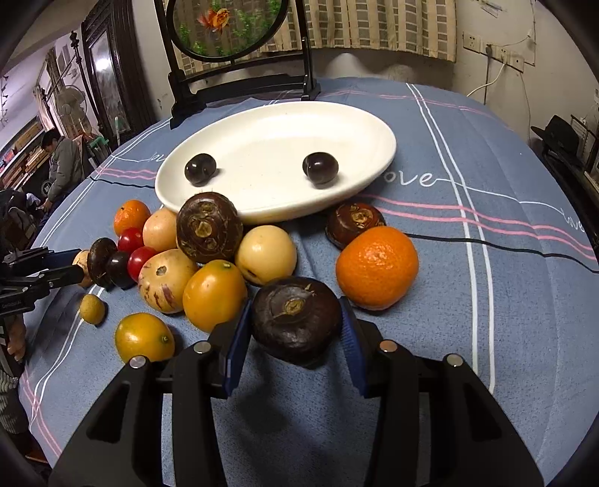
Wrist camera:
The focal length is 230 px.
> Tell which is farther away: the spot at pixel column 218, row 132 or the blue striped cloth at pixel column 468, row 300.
The spot at pixel column 218, row 132
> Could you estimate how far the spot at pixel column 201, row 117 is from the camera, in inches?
17.2 in
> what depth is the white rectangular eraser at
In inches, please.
I'd need a view that shows the white rectangular eraser, and this one doesn't.
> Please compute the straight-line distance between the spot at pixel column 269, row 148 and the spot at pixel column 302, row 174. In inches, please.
3.1 in
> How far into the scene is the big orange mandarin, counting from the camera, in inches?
4.0 in
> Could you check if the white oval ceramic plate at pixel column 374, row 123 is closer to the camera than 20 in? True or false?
True
